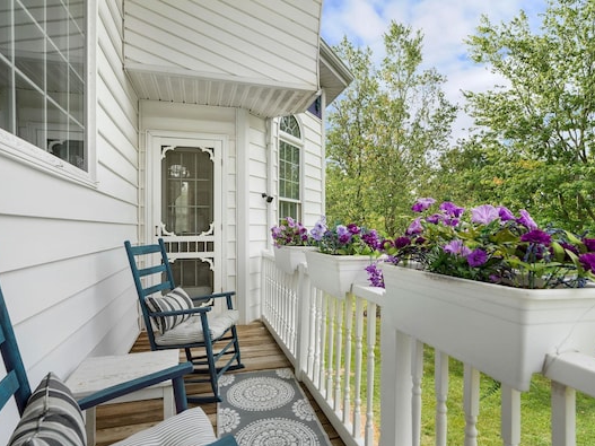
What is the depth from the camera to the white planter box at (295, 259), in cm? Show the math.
Opposite edges: (273, 248), (315, 248)
Physical span across the line of sight ≈ 34.9 cm
Apparent span = 315 - 273 = 42 px
Focal length ≈ 330 px
Depth = focal length · physical span / apparent span = 330 · 34.9 / 42 = 274.2 cm
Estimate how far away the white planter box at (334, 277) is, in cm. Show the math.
Opposite edges: (306, 259), (371, 259)
Physical span across the line of sight ≈ 33.0 cm
Apparent span = 371 - 306 = 65 px
Depth = focal length · physical span / apparent span = 330 · 33.0 / 65 = 167.5 cm
